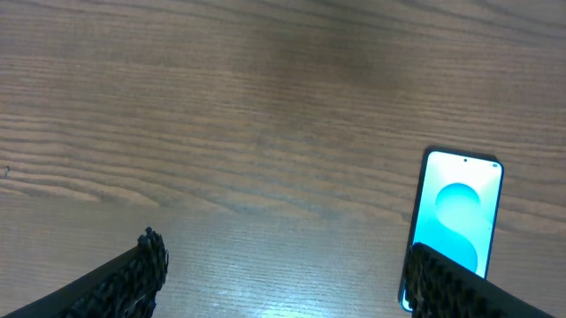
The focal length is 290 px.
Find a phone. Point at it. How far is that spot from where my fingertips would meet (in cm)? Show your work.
Where the fingertips would meet: pixel (282, 260), depth ≈ 9.5 cm
Phone: pixel (461, 179), depth ≈ 27.5 cm
Forward = object depth - fingertip depth = 27.5 - 9.5 = 18.0 cm
Right of the fingertips ≈ 17.1 cm
Down from the fingertips ≈ -1.4 cm
Distance = √(forward² + right² + down²) = √(18.0² + 17.1² + (-1.4)²) = 24.9 cm
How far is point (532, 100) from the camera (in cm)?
28.4
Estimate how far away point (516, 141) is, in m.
0.28
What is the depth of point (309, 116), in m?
0.29
